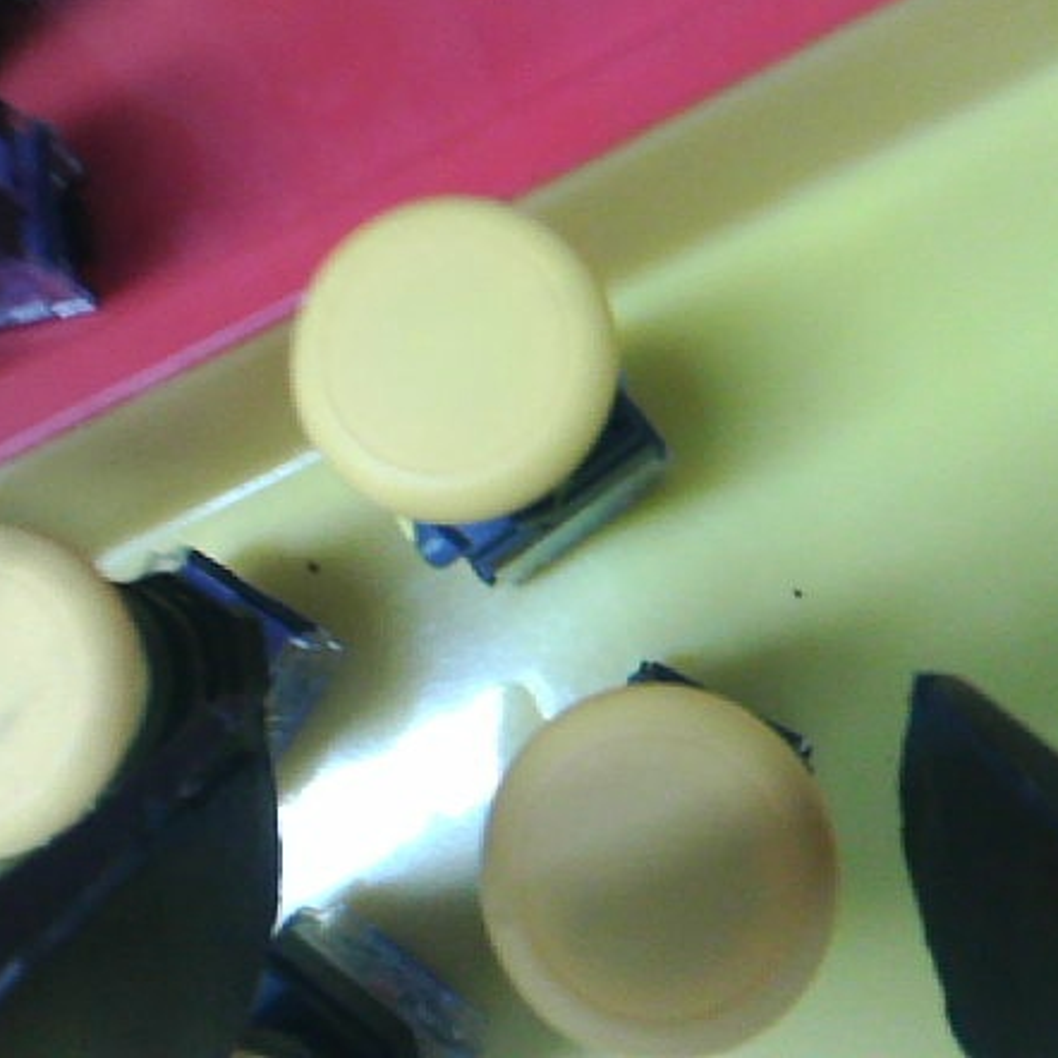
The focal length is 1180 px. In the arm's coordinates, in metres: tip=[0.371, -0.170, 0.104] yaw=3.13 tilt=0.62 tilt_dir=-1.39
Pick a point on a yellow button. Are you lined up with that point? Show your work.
Yellow button: pixel (453, 345)
Where the gripper would land if it went straight down: (625, 777)
Offset right in the picture ≈ -0.019 m
Offset up in the picture ≈ 0.049 m
Picture right, in the arm's axes = (cos(yaw), sin(yaw)) = (cos(3.13), sin(3.13)) = (-1.000, 0.012)
Picture up, in the arm's axes = (-sin(yaw), cos(yaw)) = (-0.012, -1.000)
Move = offset right × picture right + offset up × picture up = -0.019 × (-1.000, 0.012) + 0.049 × (-0.012, -1.000) = (0.018, -0.049) m
Target = tip + move = (0.371, -0.170) + (0.018, -0.049) = (0.389, -0.219) m
Length of the move = √(0.018² + (-0.049)²) = 0.052 m
Lined up (within 0.02 m)? 0.052 ≥ 0.02, so no
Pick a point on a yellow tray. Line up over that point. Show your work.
Yellow tray: pixel (984, 302)
Where the gripper would land if it went straight down: (625, 777)
Offset right in the picture ≈ 0.057 m
Offset up in the picture ≈ 0.080 m
Picture right, in the arm's axes = (cos(yaw), sin(yaw)) = (cos(3.13), sin(3.13)) = (-1.000, 0.012)
Picture up, in the arm's axes = (-sin(yaw), cos(yaw)) = (-0.012, -1.000)
Move = offset right × picture right + offset up × picture up = 0.057 × (-1.000, 0.012) + 0.080 × (-0.012, -1.000) = (-0.058, -0.079) m
Target = tip + move = (0.371, -0.170) + (-0.058, -0.079) = (0.313, -0.249) m
Length of the move = √((-0.058)² + (-0.079)²) = 0.098 m
Lined up already (within 0.02 m)? 0.098 ≥ 0.02, so no
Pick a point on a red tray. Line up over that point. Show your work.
Red tray: pixel (345, 63)
Where the gripper would land if it went straight down: (625, 777)
Offset right in the picture ≈ -0.059 m
Offset up in the picture ≈ 0.133 m
Picture right, in the arm's axes = (cos(yaw), sin(yaw)) = (cos(3.13), sin(3.13)) = (-1.000, 0.012)
Picture up, in the arm's axes = (-sin(yaw), cos(yaw)) = (-0.012, -1.000)
Move = offset right × picture right + offset up × picture up = -0.059 × (-1.000, 0.012) + 0.133 × (-0.012, -1.000) = (0.057, -0.134) m
Target = tip + move = (0.371, -0.170) + (0.057, -0.134) = (0.428, -0.304) m
Length of the move = √(0.057² + (-0.134)²) = 0.146 m
Lined up already (within 0.02 m)? 0.146 ≥ 0.02, so no
